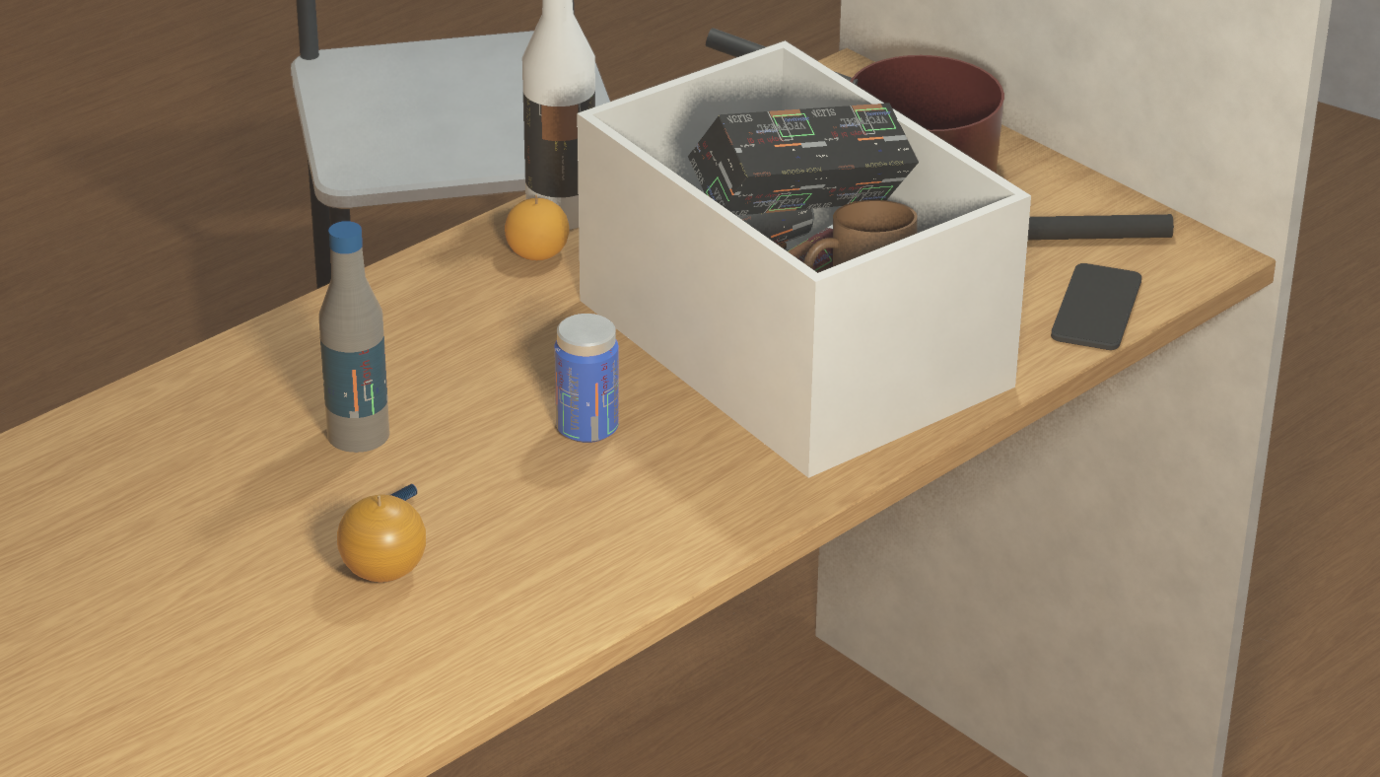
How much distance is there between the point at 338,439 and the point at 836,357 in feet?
1.590

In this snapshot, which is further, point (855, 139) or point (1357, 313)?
point (1357, 313)

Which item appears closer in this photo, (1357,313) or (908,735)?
(908,735)

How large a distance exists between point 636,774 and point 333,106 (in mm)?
1103

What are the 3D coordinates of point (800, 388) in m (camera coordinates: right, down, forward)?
(0.103, 0.000, 2.850)

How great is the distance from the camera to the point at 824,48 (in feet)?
17.988

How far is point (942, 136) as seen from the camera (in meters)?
3.251

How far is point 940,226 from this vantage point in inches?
112.14

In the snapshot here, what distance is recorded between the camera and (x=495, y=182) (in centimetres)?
420.4

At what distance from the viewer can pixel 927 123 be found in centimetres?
342.8

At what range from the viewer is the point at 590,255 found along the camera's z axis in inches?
121.75

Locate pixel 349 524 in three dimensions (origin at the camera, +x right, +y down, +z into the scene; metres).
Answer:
(-0.303, 0.121, 2.723)

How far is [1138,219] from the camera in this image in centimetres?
323.7

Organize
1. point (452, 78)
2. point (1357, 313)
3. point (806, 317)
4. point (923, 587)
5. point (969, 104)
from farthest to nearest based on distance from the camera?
point (1357, 313) → point (452, 78) → point (923, 587) → point (969, 104) → point (806, 317)

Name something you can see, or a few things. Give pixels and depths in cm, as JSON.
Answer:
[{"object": "phone", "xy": [1096, 307], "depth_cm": 312.6}, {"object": "box", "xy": [802, 158], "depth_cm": 292.3}]

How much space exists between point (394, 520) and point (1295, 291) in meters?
2.455

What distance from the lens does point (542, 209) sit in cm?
317.4

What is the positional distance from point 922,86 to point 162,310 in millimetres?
1748
